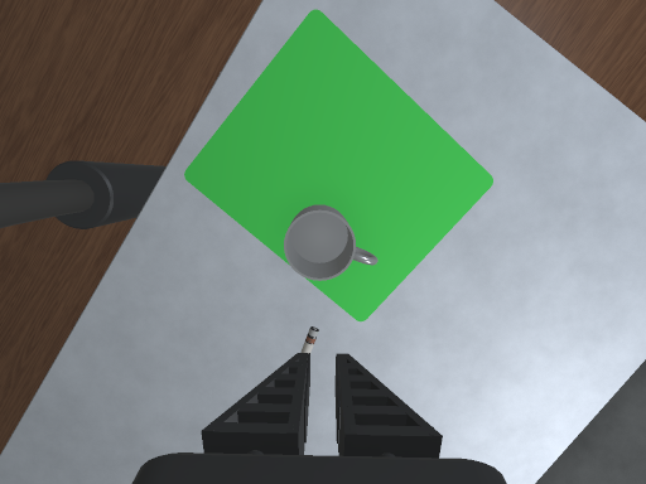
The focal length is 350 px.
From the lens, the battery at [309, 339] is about 510 mm away.
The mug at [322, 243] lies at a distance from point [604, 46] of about 1545 mm.
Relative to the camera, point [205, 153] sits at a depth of 473 mm.
